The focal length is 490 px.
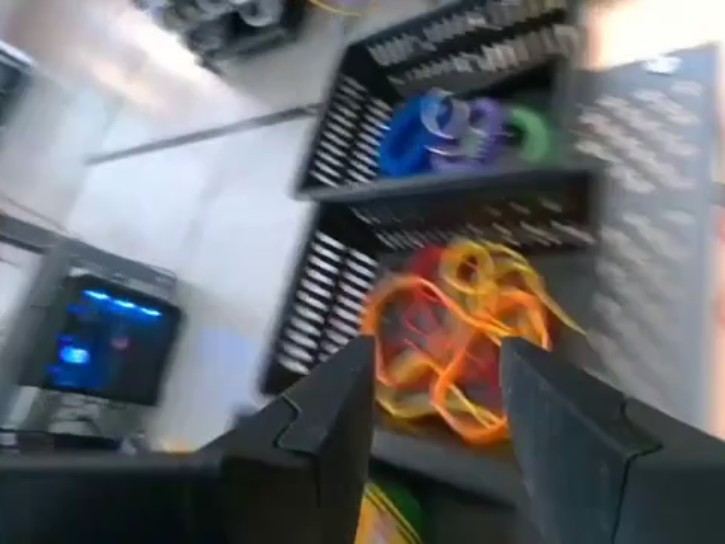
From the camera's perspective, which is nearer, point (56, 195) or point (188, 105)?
point (188, 105)

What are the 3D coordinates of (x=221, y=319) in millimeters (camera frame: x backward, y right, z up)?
(-2214, -622, -211)

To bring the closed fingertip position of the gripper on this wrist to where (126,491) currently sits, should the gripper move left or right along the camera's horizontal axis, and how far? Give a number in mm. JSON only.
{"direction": "left", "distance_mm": 35}

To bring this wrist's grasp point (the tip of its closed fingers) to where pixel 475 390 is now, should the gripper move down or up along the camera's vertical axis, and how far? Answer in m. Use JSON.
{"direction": "down", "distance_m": 0.034}

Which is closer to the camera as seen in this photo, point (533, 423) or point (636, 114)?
point (533, 423)

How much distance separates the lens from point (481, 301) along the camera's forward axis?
230 mm

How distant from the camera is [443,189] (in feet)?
0.728

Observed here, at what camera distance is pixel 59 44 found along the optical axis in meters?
4.110

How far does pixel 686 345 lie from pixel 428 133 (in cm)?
17.1

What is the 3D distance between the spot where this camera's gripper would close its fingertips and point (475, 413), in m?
0.112

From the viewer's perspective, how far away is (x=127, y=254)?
10.166 feet

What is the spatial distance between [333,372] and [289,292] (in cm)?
16.9

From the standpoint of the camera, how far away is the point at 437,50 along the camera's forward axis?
28.2cm

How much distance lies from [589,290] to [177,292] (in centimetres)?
256.1

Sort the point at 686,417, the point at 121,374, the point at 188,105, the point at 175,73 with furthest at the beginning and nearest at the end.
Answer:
the point at 175,73 → the point at 188,105 → the point at 121,374 → the point at 686,417

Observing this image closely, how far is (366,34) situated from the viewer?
29.6 centimetres

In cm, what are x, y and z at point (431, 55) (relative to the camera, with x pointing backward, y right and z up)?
(-28.7, 4.1, 12.8)

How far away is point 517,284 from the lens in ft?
0.747

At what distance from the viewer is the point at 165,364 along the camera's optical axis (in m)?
2.324

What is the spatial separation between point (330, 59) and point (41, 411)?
6.666 feet

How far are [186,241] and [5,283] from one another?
820mm

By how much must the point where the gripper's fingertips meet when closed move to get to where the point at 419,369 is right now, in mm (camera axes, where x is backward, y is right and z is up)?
(-131, 10, -28)

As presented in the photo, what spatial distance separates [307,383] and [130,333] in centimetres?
241.1

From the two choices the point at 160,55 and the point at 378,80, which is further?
the point at 160,55

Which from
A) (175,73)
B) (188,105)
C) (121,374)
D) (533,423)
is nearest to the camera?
(533,423)

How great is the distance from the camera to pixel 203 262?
2.501 metres

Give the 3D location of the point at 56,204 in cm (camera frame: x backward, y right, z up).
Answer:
(-394.8, -236.8, 52.2)
